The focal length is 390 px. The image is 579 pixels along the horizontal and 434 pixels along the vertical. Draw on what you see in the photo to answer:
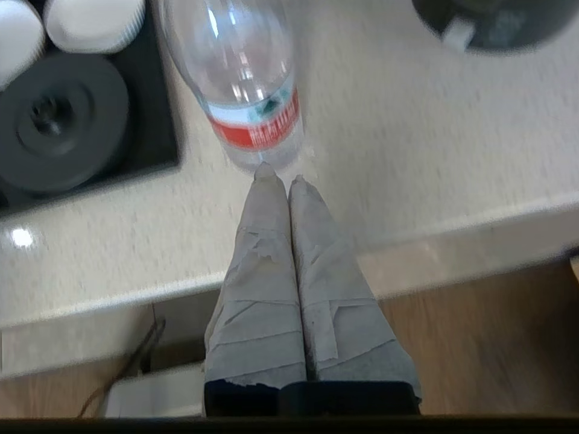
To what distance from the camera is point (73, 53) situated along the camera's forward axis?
339 millimetres

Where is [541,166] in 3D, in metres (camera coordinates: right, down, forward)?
(0.188, -0.038, 0.309)

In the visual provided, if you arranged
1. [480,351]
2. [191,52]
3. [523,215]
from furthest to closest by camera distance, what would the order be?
[480,351], [523,215], [191,52]

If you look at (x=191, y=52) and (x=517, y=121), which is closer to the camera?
(x=191, y=52)

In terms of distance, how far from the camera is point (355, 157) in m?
0.320

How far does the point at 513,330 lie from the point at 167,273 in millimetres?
1085

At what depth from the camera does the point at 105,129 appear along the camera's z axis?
31.6 cm

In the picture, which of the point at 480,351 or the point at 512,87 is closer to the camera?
the point at 512,87

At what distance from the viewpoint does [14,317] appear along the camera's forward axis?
299 millimetres

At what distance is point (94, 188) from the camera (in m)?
0.313

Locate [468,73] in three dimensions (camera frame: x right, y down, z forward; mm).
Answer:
(146, -118, 333)

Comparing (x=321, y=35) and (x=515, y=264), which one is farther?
(x=515, y=264)

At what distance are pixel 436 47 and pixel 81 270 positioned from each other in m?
0.353

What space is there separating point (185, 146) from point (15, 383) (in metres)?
1.270

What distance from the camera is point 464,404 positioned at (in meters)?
1.062

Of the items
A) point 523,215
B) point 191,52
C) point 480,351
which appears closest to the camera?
point 191,52

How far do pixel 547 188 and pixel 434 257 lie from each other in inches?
34.57

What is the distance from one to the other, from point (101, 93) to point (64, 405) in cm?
117.5

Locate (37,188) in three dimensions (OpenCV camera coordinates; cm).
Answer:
(-21.2, -2.4, 30.5)

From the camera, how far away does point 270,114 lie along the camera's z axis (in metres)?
0.223

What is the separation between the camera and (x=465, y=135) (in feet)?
1.049

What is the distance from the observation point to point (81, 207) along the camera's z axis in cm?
32.0

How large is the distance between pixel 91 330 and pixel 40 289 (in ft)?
3.265
